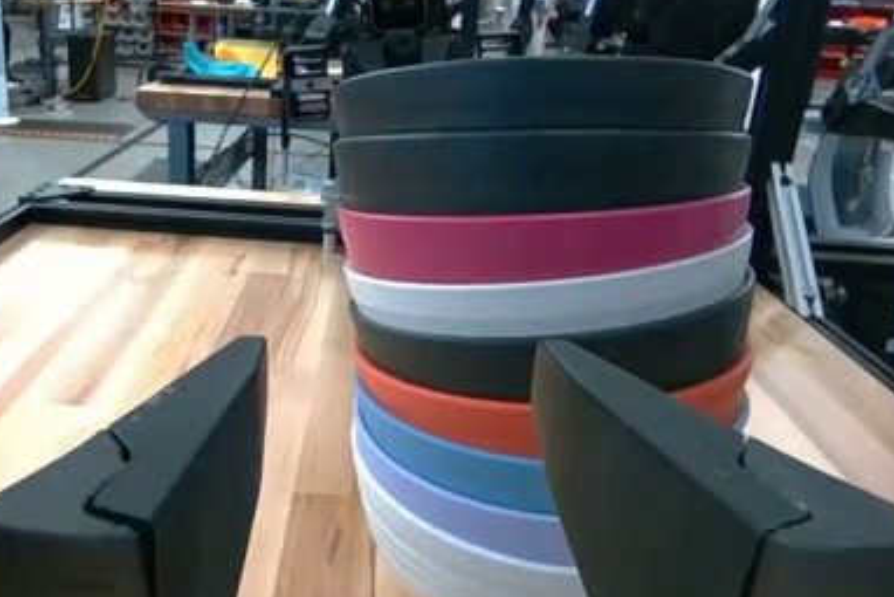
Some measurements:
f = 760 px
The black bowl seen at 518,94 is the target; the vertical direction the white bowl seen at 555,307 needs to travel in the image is up.
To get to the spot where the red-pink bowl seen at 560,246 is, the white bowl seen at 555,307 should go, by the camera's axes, 0.00 meters to the right, 0.02 meters up and 0.00 meters back.
